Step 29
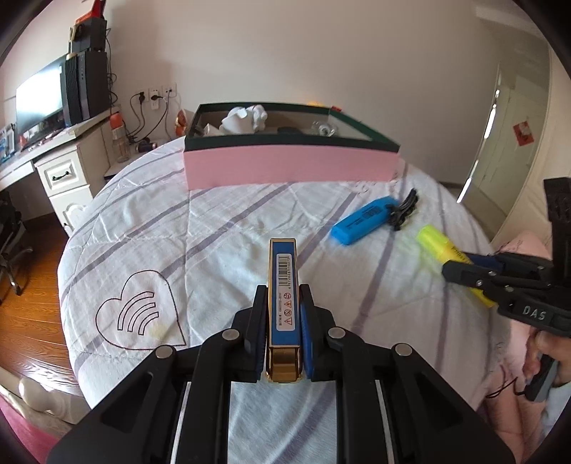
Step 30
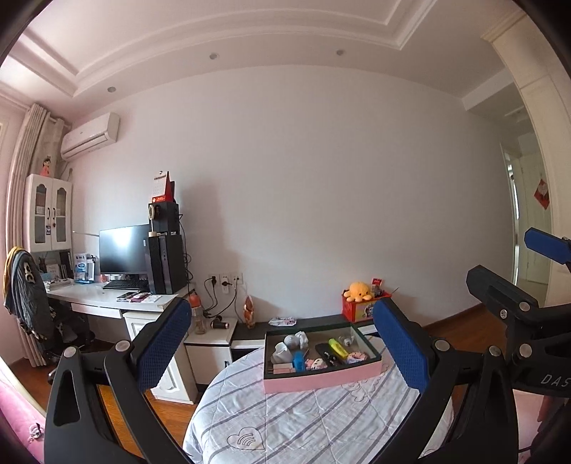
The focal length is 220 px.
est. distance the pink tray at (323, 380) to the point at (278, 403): 12cm
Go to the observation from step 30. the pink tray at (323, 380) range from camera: 42cm
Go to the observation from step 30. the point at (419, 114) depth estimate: 166cm
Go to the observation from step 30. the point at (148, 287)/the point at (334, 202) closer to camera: the point at (148, 287)
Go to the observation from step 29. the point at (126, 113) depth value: 92cm
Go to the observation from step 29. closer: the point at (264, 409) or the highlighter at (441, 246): the point at (264, 409)
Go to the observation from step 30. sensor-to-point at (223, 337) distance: 125cm
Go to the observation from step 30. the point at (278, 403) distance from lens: 37cm
